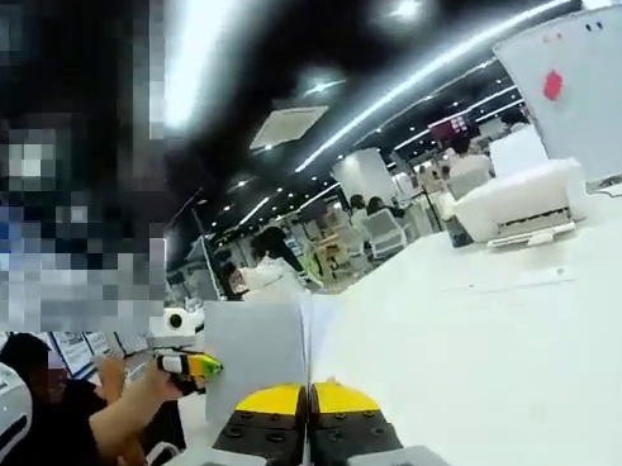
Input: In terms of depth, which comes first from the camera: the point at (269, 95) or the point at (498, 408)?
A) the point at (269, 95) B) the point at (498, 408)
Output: B
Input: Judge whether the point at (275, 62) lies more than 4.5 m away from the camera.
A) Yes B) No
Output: B
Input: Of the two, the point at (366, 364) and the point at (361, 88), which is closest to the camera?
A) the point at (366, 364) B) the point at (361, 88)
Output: A
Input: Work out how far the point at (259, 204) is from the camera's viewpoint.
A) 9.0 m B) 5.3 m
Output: B
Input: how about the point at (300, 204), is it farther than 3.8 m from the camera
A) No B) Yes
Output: B
